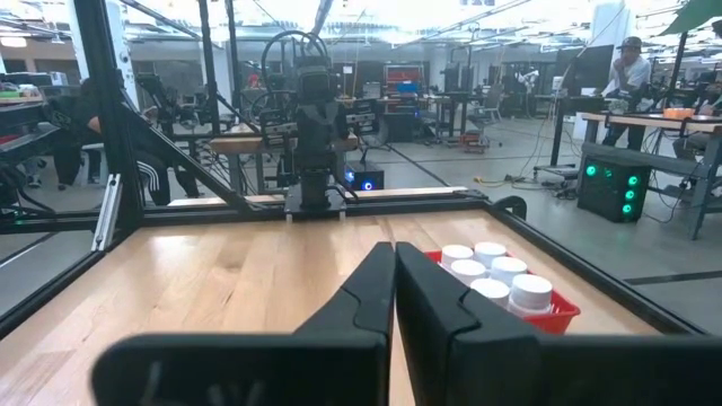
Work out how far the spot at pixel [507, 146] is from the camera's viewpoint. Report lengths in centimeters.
Roughly 513.4 cm

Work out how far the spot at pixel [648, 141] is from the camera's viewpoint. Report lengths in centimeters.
Roughly 349.1 cm

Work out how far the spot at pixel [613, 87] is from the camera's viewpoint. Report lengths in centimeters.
Roughly 356.8 cm

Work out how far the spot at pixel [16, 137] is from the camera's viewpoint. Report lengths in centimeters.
Roughly 80.0 cm

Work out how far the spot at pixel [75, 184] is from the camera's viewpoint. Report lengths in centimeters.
Roughly 366.7 cm

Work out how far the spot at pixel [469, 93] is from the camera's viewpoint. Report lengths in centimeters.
Roughly 494.9 cm

